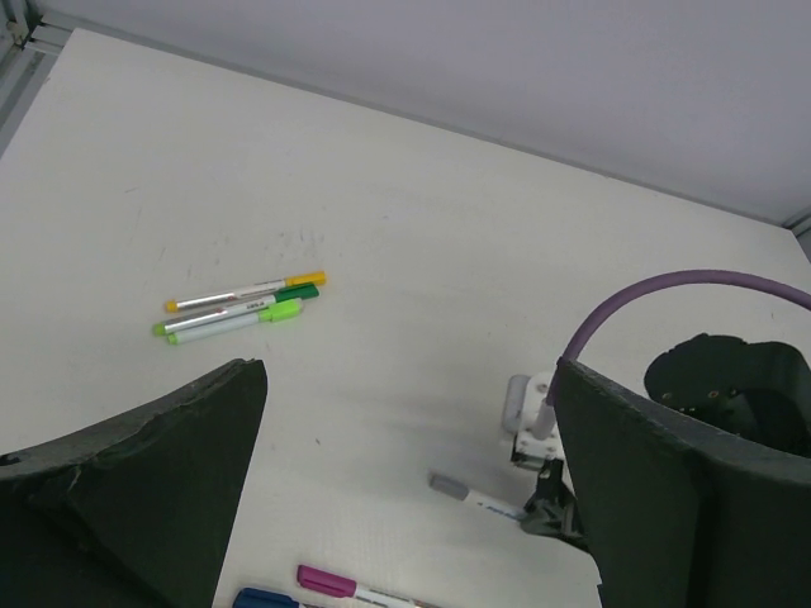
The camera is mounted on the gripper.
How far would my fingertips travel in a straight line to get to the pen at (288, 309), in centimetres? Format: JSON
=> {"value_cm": 30.3}
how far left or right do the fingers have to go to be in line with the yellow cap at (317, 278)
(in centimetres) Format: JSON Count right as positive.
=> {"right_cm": -8.5}
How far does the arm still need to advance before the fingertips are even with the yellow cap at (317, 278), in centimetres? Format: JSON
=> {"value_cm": 23.5}
